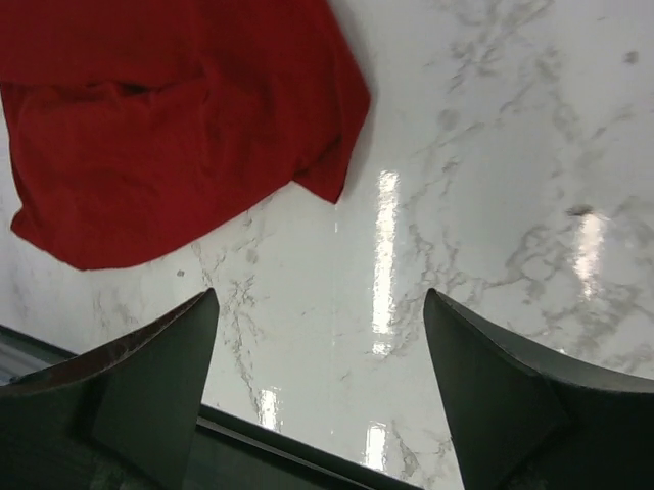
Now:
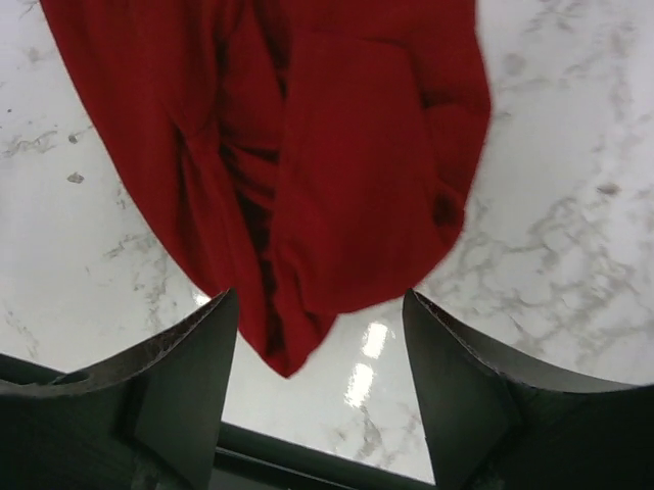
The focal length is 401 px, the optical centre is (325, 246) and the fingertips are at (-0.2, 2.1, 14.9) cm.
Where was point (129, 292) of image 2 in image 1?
[222, 346]
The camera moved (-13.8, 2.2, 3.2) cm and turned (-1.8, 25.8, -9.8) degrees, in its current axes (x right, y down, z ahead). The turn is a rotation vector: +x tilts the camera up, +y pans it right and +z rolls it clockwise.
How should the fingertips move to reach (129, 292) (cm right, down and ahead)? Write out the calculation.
In image 1: (222, 346)
Lens distortion: small
With the camera's turn undone = (222, 346) rotated by (1.8, -25.8, 9.8) degrees = (-32, 316)
Disparity in x = -32 − 129 = -161 px
Pixels from centre = -32 − 325 = -357 px
Depth = (focal length × move right − pixels from centre × move ahead) ÷ disparity = (401 × (-13.8) − (-357) × 3.2) ÷ (-161) = (-5533.8 − (-1142.4)) ÷ (-161) = -4391.4 ÷ (-161) = 27.3 cm
Right of the camera ≈ -13.5 cm
Down from the camera ≈ 3.2 cm
From the fingertips = (right, down, depth) − fingertips = (-13.5, 3.2, 27.3) − (-0.2, 2.1, 14.9) = (-13.3, 1.1, 12.4) cm
If I closed now, would that point be between the fingertips? no
